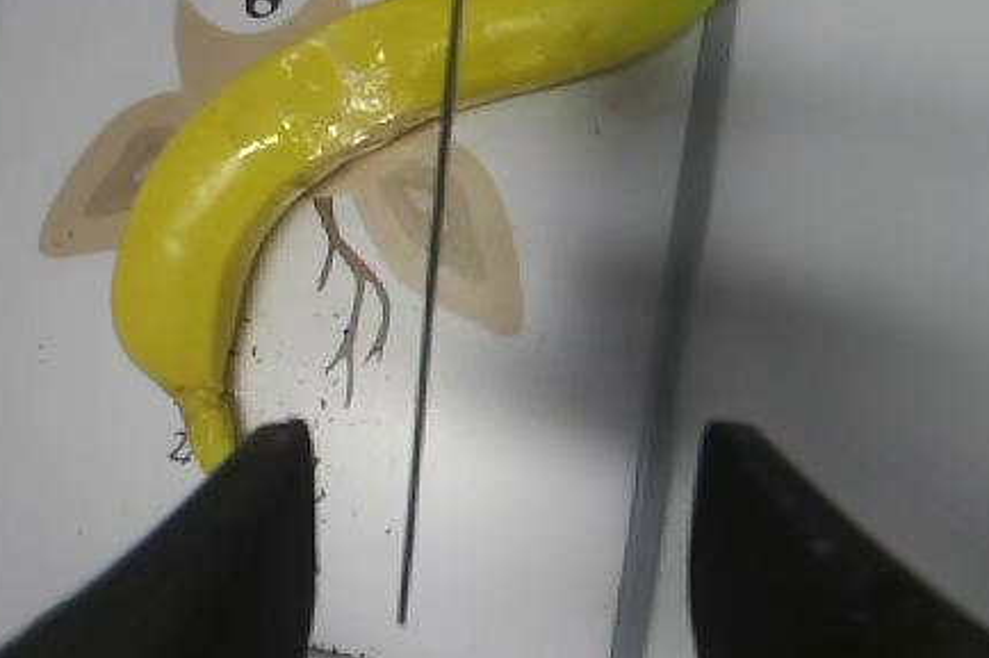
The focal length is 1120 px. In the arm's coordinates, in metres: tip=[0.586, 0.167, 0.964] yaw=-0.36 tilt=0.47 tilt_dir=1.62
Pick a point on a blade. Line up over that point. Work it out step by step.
Blade: pixel (454, 51)
Where the gripper would land: (627, 382)
Offset right in the picture ≈ -0.042 m
Offset up in the picture ≈ 0.085 m
Picture right, in the arm's axes = (cos(yaw), sin(yaw)) = (cos(-0.36), sin(-0.36)) = (0.936, -0.352)
Picture up, in the arm's axes = (-sin(yaw), cos(yaw)) = (0.352, 0.936)
Move = offset right * picture right + offset up * picture up = -0.042 * (0.936, -0.352) + 0.085 * (0.352, 0.936) = (-0.009, 0.094) m
Goal = tip + move = (0.586, 0.167) + (-0.009, 0.094) = (0.577, 0.261) m
Distance to move = sqrt((-0.009)^2 + 0.094^2) = 0.094 m
Already lined up (within 0.02 m)? 0.094 >= 0.02, so no
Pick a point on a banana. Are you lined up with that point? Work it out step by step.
Banana: pixel (550, 21)
Where the gripper would land: (627, 382)
Offset right in the picture ≈ -0.017 m
Offset up in the picture ≈ 0.092 m
Picture right, in the arm's axes = (cos(yaw), sin(yaw)) = (cos(-0.36), sin(-0.36)) = (0.936, -0.352)
Picture up, in the arm's axes = (-sin(yaw), cos(yaw)) = (0.352, 0.936)
Move = offset right * picture right + offset up * picture up = -0.017 * (0.936, -0.352) + 0.092 * (0.352, 0.936) = (0.016, 0.092) m
Goal = tip + move = (0.586, 0.167) + (0.016, 0.092) = (0.602, 0.259) m
Distance to move = sqrt(0.016^2 + 0.092^2) = 0.093 m
Lined up (within 0.02 m)? 0.093 >= 0.02, so no
